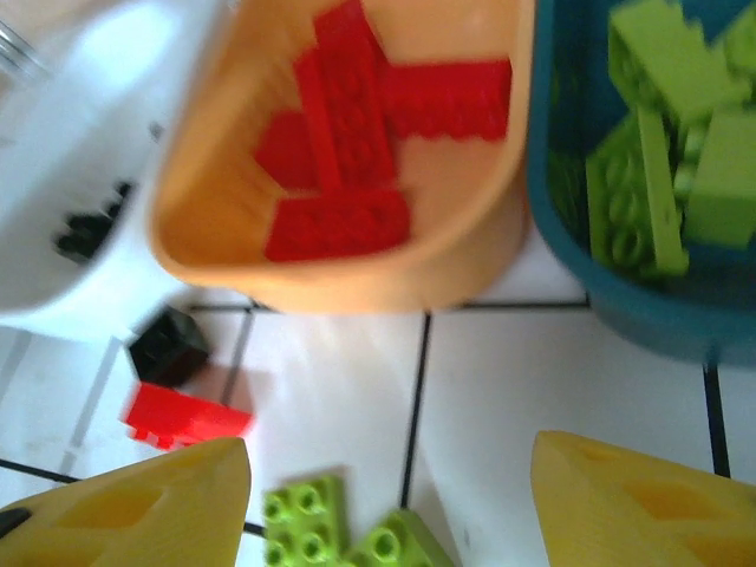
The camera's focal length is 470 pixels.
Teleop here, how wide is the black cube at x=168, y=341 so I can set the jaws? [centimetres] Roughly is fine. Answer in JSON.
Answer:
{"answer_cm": 4}
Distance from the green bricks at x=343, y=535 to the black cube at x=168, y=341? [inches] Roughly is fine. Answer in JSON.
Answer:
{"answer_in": 5}
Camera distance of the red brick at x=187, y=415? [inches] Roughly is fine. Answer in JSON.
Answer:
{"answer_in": 8}
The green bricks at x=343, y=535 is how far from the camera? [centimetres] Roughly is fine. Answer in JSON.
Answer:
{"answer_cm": 17}
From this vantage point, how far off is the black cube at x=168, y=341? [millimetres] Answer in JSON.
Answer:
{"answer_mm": 230}
